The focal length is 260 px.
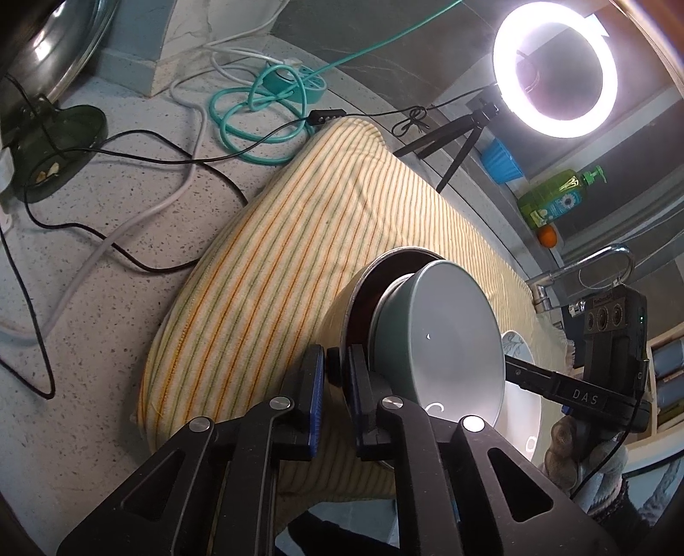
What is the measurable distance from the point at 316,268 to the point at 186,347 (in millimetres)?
116

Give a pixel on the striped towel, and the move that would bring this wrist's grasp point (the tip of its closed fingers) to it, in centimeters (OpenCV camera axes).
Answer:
(278,257), offset (-4.5, -5.5, 6.5)

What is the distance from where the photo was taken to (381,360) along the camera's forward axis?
12.0cm

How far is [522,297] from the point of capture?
1.532 ft

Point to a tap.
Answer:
[572,268]

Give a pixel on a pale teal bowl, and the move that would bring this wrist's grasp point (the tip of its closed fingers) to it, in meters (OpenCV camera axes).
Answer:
(453, 338), offset (0.080, 0.002, 0.035)

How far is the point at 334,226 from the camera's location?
0.238 meters

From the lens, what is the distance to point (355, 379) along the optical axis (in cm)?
9.7

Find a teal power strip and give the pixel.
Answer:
[295,81]

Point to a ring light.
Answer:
(556,73)

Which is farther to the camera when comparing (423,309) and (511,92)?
(511,92)

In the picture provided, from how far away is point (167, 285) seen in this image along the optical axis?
0.554 feet

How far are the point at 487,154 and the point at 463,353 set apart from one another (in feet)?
1.769

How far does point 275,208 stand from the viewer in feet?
0.677

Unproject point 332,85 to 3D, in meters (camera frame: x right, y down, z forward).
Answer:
(-0.010, -0.394, 0.412)

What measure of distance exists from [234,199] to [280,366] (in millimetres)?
160

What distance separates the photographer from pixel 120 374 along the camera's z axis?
127 mm

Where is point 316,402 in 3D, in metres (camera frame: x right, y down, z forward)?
(-0.007, 0.039, 0.082)

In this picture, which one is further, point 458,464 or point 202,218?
point 202,218

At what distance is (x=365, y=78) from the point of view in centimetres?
39.7

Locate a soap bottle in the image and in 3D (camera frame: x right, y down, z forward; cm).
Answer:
(556, 201), at (54.8, -20.8, 46.5)

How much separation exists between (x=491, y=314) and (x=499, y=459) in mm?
138

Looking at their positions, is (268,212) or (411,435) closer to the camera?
(411,435)
